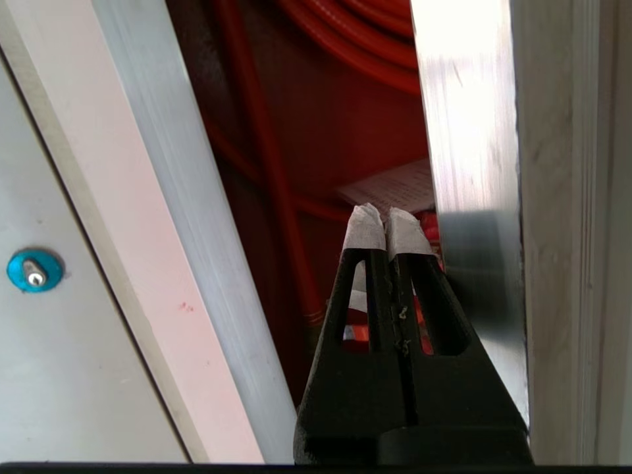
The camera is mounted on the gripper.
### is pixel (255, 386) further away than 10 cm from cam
yes

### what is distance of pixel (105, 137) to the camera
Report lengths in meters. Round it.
roughly 0.43 m

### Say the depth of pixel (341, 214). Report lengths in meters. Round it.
roughly 0.49 m

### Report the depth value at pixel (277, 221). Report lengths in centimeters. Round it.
roughly 42 cm

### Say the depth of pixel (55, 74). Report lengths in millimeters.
roughly 410 mm

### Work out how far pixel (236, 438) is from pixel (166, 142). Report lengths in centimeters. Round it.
roughly 43 cm

